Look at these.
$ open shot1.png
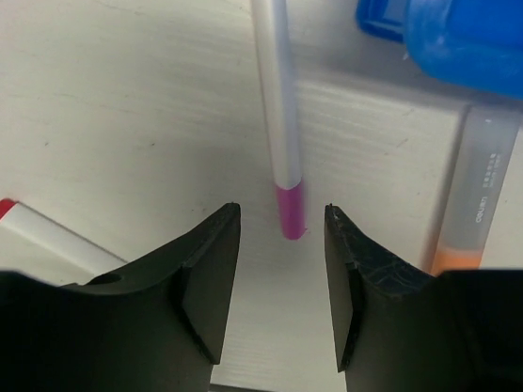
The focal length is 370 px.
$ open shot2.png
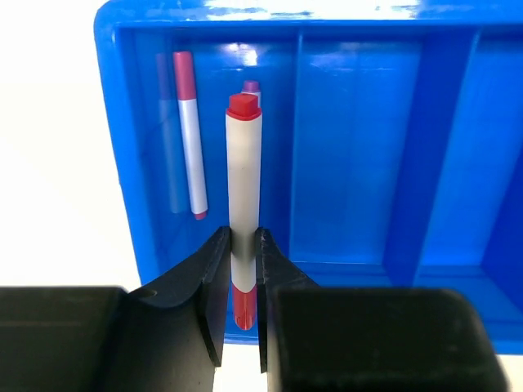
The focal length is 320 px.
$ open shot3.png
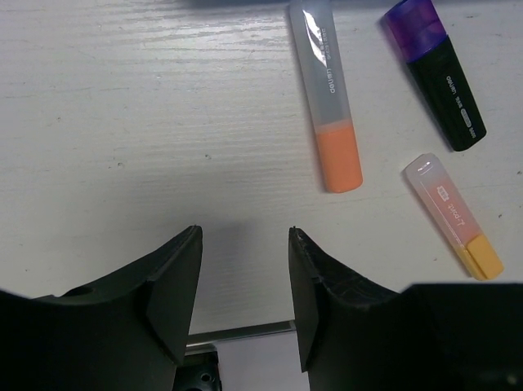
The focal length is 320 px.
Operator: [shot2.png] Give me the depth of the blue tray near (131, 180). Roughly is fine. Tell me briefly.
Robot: In camera coordinates, the blue tray near (131, 180) has a depth of 169 millimetres.
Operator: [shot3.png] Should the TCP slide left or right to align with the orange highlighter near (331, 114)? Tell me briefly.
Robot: To bring the tool in line with the orange highlighter near (331, 114), nudge it right.
